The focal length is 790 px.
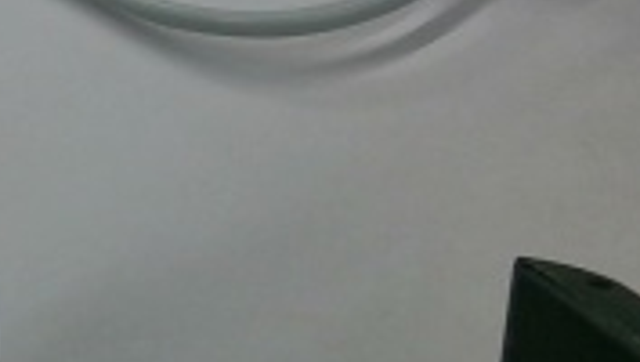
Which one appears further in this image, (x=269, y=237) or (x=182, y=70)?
(x=182, y=70)

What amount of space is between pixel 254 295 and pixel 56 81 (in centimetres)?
9.4

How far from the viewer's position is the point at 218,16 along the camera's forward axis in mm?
223

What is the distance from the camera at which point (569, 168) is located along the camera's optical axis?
19.8 centimetres

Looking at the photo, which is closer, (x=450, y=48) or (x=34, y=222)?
(x=34, y=222)

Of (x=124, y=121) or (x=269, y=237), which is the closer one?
(x=269, y=237)

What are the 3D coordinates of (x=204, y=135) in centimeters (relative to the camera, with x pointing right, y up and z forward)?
(-3.1, 1.2, 20.6)

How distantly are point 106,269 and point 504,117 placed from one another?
0.348 feet

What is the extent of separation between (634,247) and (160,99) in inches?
4.81

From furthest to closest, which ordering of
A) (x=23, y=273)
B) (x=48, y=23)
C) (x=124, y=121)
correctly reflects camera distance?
(x=48, y=23)
(x=124, y=121)
(x=23, y=273)

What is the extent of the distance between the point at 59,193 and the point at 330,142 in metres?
0.070

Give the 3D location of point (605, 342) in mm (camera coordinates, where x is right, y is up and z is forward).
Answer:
(29, -17, 86)

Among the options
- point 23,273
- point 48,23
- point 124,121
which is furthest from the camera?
point 48,23

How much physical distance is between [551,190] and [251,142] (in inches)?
2.86

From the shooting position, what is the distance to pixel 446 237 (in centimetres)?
18.5

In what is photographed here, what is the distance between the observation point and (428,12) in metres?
0.236

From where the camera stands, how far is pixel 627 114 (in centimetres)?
21.0

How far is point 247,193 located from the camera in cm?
19.4

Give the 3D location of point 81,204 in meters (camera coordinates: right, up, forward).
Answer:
(-0.060, -0.006, 0.191)

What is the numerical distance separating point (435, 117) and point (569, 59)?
41mm

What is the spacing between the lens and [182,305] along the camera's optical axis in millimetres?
173

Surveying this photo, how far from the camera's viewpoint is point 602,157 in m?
0.201

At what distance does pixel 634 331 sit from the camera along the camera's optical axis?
0.085 metres
